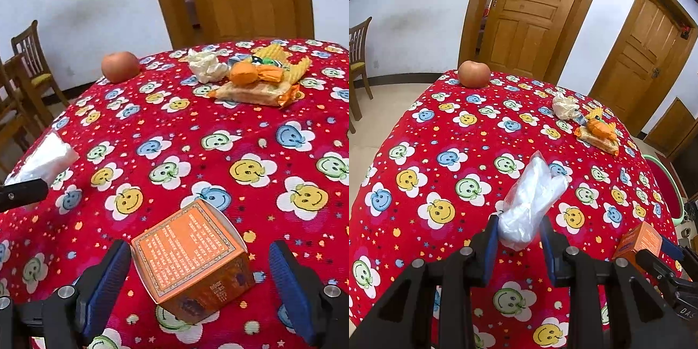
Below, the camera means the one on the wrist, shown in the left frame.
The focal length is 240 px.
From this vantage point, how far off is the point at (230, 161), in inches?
The depth is 8.0 in.
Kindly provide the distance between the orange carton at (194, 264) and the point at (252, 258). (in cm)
They're about 5.7 cm apart.
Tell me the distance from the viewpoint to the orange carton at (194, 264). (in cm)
Depth: 10.1 cm.
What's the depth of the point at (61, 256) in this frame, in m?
0.185 m or so.
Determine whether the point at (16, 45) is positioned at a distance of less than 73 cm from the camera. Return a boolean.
false
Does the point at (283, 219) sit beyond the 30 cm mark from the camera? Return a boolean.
false
